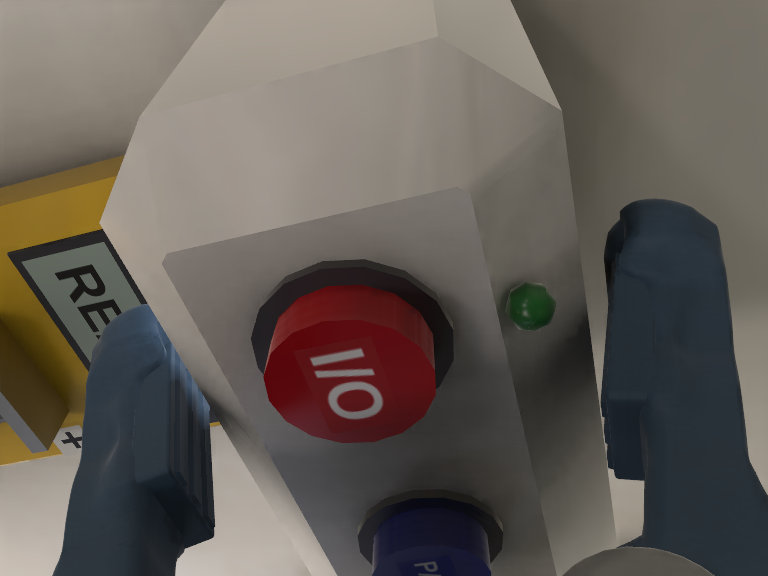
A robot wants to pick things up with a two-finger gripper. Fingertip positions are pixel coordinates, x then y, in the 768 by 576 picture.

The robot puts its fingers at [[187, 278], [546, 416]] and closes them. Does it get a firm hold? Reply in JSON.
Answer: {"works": false, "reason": "blocked"}

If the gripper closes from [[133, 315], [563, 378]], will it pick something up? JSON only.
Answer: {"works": false, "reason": "blocked"}

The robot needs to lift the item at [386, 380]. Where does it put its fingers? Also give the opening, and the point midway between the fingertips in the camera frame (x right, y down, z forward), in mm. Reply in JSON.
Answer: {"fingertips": [[327, 230], [374, 444]], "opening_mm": 35, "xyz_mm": [-4, 8, 85]}

